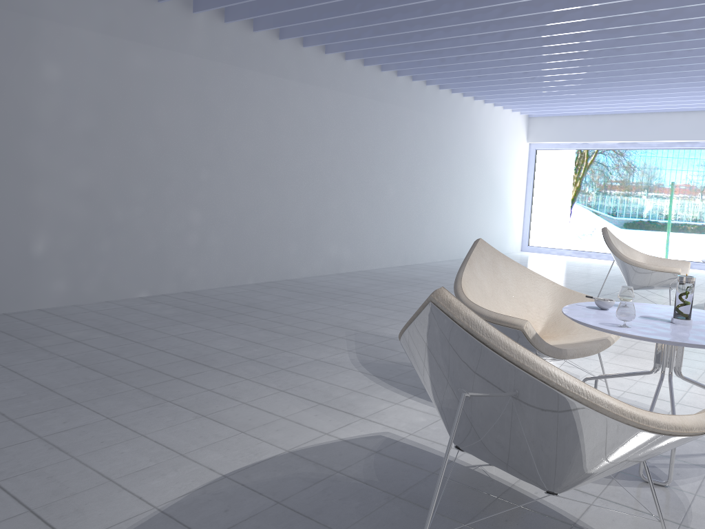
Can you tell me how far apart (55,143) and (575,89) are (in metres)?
6.47

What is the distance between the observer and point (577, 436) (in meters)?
1.46

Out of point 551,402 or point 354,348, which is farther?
point 354,348

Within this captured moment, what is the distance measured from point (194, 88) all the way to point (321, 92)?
1.71m

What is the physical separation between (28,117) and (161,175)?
1.15m

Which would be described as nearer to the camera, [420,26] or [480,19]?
[480,19]

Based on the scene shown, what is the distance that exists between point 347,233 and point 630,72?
3.76m

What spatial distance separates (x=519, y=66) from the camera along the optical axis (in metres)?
7.13

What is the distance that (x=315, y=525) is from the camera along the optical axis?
1803 mm

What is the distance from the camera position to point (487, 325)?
1.47m

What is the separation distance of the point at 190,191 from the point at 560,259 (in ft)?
22.7

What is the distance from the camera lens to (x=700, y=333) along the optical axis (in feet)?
7.26

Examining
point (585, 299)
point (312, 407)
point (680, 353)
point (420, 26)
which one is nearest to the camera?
point (680, 353)

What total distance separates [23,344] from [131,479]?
199 cm

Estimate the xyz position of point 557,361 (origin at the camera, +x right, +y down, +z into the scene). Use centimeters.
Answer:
(126, 60, 376)

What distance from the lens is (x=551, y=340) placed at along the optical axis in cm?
313

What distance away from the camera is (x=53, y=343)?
3641 mm

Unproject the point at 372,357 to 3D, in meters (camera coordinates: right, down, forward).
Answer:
(0.12, 0.56, 3.65)

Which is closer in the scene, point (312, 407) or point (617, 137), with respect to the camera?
point (312, 407)

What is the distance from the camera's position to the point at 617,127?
10.1 meters

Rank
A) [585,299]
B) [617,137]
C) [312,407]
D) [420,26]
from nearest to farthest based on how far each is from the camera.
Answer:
[312,407], [585,299], [420,26], [617,137]

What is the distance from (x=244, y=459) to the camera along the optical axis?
2.22 metres

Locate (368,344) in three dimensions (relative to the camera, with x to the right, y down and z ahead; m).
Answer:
(0.11, 0.52, 3.98)
